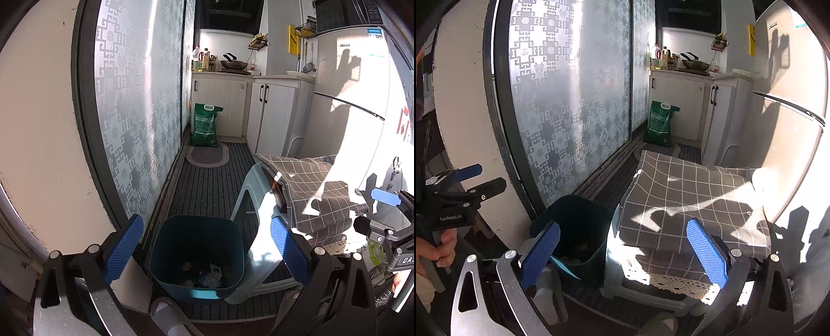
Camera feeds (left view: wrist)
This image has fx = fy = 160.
Point column 266, row 298 is at a depth of 42.7 centimetres.
Depth-wise, of the small oval mat near column 208, row 155 and the pale stool near column 252, row 186, the nearer is the pale stool.
The white cupboard near column 220, row 103 appears at a camera distance of 144.0 centimetres.
The actual distance between point column 90, row 159 and the bin near column 198, row 256 is close to 51.6 centimetres.
Between the green bag near column 206, row 125 and the bin near column 198, row 256, the one that comes first in depth is the bin.
From the look of it, the pan near column 234, row 64 is 137.1 centimetres from the camera.
Comparing point column 284, row 225 and point column 178, row 283, the more distant object is point column 178, row 283.
The pan near column 234, row 64 and the white cupboard near column 220, row 103 sit about 49.4 centimetres from each other.
